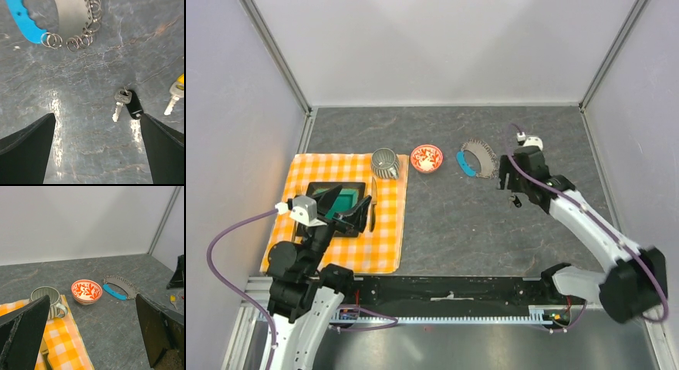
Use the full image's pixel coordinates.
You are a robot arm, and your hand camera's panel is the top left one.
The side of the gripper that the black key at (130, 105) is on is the right.
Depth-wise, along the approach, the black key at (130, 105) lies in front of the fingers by 8.2 cm.
